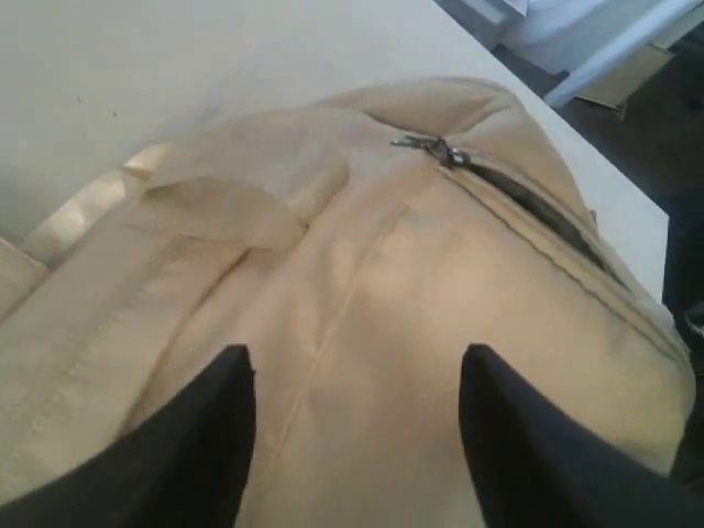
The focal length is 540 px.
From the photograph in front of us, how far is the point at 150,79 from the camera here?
39.2cm

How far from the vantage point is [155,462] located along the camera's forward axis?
0.242 feet

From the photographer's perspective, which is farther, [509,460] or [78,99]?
[78,99]

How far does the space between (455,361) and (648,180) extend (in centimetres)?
234.1

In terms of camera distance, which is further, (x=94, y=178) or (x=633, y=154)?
(x=633, y=154)

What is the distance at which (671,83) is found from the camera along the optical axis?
2.787 m

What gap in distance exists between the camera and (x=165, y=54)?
40.9cm

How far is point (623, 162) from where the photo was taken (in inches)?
87.55

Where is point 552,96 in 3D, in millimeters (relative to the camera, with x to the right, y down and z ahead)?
(764, -541, 2059)

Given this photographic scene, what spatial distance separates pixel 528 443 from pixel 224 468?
0.169ft

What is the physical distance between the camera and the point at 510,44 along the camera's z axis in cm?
201.5

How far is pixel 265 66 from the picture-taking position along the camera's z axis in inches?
17.80

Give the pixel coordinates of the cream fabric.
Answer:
(386, 275)

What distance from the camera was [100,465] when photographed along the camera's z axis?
0.074 metres

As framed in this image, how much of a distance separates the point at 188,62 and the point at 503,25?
67.30 inches

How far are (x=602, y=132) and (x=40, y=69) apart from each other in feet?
7.465

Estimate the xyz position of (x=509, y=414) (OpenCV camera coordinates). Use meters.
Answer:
(0.026, 0.028, 0.088)

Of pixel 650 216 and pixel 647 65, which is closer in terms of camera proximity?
pixel 650 216
